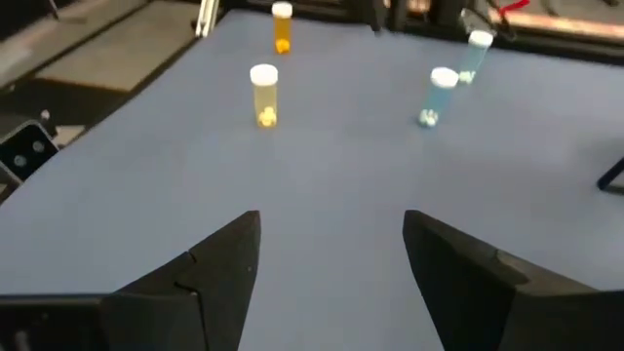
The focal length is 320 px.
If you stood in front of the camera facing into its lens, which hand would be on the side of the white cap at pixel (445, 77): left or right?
left

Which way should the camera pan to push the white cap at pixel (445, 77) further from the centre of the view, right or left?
left

